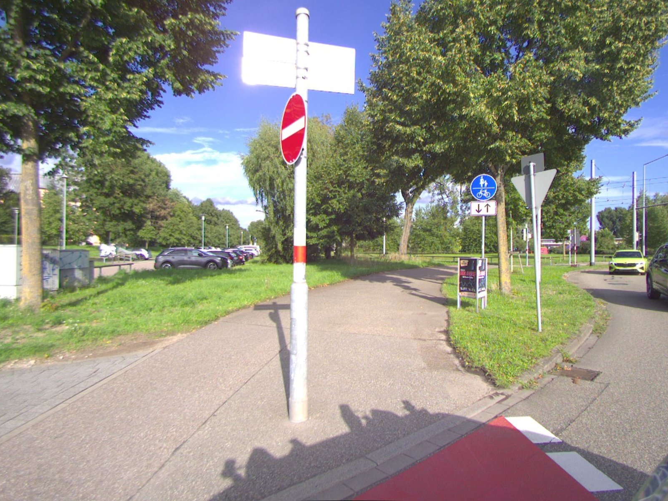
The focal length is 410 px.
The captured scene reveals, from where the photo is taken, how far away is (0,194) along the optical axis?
2430 inches

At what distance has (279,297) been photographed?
11.3 metres

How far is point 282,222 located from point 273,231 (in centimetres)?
343

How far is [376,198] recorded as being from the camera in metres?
23.3

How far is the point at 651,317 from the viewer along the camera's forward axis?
8665 millimetres

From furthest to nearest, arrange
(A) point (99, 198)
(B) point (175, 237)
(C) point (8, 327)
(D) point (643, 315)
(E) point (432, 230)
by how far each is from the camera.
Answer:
(E) point (432, 230) > (B) point (175, 237) > (A) point (99, 198) > (D) point (643, 315) > (C) point (8, 327)

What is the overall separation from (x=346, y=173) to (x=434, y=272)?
735 centimetres

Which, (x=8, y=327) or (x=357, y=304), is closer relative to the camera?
(x=8, y=327)

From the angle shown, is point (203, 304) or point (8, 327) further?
point (203, 304)

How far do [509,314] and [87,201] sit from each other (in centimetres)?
7627

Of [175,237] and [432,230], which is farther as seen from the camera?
[432,230]

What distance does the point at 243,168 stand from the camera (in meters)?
28.4

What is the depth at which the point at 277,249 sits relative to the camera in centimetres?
3231

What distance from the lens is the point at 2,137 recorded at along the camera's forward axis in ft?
27.8

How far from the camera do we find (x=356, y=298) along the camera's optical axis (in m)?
11.4

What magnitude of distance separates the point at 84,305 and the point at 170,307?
86.4 inches

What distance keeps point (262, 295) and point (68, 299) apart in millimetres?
4821

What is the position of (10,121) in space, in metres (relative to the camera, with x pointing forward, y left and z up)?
(8.05, 6.07, 2.33)

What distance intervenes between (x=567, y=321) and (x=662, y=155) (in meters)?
41.3

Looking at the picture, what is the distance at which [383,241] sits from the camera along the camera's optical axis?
7715 centimetres

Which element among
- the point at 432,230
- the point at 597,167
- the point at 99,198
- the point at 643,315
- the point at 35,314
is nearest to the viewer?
the point at 35,314

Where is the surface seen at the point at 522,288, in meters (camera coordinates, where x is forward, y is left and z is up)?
(14.24, -6.62, -1.29)

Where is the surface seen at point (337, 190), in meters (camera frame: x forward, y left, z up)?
(25.38, -0.26, 3.53)
